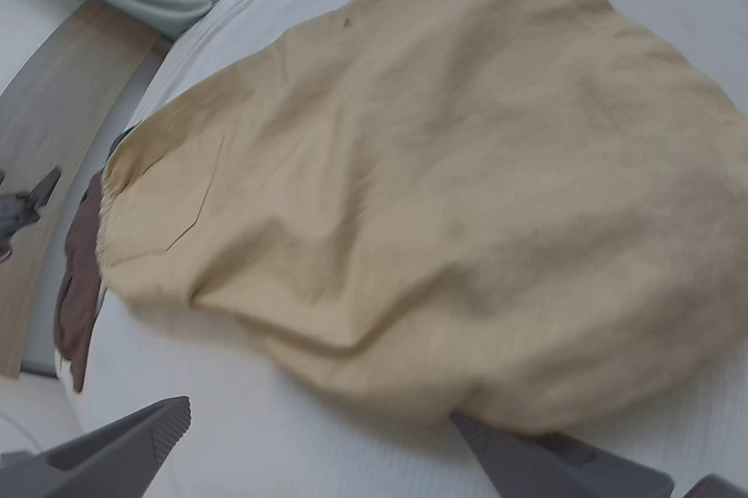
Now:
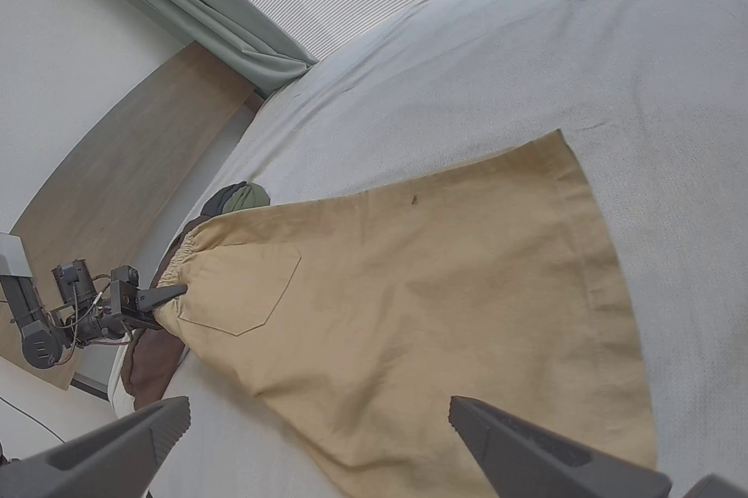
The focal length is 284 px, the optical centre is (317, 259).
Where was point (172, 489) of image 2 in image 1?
hidden
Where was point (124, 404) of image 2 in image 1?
[66, 374]
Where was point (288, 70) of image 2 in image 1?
[193, 9]
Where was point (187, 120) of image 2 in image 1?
[91, 77]
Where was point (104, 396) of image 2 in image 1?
[54, 376]
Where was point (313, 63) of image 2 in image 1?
out of view
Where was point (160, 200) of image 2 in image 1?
[73, 164]
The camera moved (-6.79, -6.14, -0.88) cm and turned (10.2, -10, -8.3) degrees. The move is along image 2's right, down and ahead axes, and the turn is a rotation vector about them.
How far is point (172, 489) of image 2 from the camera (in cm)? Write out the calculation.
Same point in image 1: hidden, so can't triangulate
Depth by eye: about 27.1 cm
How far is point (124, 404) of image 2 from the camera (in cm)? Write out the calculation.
Same point in image 1: (66, 374)
Lens distortion: too large to triangulate
Depth by eye: about 54.7 cm
